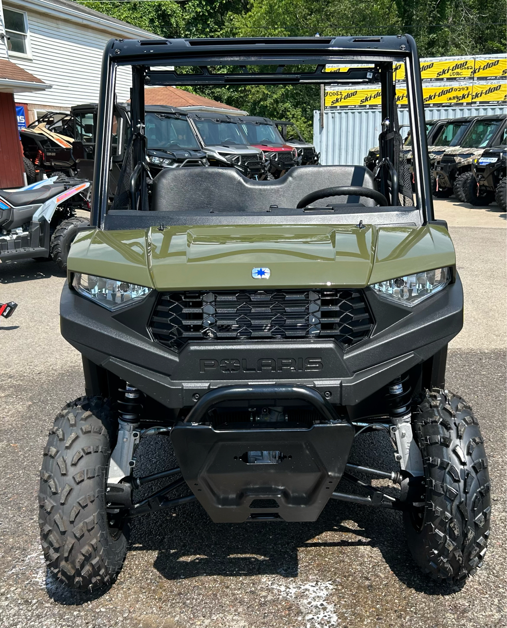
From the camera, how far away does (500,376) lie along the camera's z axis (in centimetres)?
493

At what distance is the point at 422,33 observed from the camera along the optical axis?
112 feet

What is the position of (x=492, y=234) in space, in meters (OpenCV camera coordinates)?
(4.13, -1.38, 11.59)

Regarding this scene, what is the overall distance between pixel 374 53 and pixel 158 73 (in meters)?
1.17

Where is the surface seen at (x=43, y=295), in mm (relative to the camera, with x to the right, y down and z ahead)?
(-2384, -210, 7625)

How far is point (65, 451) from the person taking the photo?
7.90 ft

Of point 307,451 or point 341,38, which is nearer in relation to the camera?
point 307,451

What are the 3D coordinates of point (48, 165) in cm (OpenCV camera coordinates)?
(-554, -403, 1814)

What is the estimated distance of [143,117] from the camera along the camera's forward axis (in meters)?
3.73

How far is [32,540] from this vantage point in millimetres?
2953

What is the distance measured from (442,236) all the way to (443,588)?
1.36 meters

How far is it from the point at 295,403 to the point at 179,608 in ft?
3.03

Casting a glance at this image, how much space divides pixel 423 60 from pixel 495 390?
21.9 meters

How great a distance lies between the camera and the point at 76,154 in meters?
16.7

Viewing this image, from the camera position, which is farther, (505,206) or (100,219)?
(505,206)

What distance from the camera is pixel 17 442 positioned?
395 centimetres

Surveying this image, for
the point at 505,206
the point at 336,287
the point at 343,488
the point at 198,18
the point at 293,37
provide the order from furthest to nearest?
1. the point at 198,18
2. the point at 505,206
3. the point at 343,488
4. the point at 293,37
5. the point at 336,287

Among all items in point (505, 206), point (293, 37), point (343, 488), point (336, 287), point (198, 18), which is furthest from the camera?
point (198, 18)

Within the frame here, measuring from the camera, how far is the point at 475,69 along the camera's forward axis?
23109mm

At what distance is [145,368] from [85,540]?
0.66 m

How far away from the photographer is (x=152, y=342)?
232 centimetres

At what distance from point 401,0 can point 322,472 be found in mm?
36064

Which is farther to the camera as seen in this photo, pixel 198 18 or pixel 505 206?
pixel 198 18
